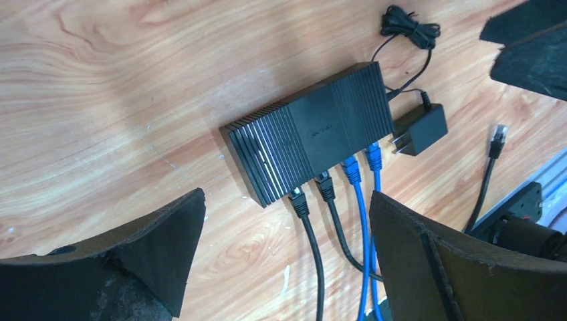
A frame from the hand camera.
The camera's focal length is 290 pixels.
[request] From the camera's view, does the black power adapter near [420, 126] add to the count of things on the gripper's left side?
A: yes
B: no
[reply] B: no
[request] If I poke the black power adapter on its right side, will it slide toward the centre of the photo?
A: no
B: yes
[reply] B: yes
